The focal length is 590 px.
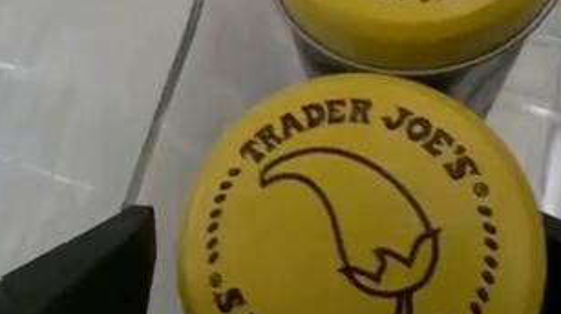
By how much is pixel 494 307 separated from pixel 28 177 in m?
0.184

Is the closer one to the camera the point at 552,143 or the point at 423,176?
the point at 423,176

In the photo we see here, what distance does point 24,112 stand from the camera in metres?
0.221

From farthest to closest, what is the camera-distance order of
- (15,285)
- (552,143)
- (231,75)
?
1. (231,75)
2. (552,143)
3. (15,285)

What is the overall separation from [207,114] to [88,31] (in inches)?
2.38

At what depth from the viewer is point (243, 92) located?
20.9 cm

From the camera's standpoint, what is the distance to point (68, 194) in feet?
0.688

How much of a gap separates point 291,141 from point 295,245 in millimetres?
14

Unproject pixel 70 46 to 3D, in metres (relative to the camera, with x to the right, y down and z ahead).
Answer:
(-0.081, -0.043, 0.225)

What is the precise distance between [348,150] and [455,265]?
20 mm

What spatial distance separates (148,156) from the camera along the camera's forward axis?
20.9cm

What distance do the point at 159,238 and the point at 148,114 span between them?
4.5cm

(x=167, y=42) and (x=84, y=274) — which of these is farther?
(x=167, y=42)

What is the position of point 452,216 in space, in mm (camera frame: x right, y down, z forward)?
(22, 7, 76)

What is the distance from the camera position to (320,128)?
3.23 inches

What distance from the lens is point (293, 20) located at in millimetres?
96

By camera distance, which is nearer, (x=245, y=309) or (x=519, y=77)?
(x=245, y=309)

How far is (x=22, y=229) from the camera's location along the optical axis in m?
0.209

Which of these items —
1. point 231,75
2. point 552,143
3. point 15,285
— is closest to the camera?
point 15,285

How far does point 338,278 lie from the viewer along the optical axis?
0.076 m

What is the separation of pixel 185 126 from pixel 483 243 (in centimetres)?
14.9

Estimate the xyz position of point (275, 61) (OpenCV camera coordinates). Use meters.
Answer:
(-0.002, -0.034, 0.211)

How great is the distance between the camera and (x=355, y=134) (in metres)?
0.081
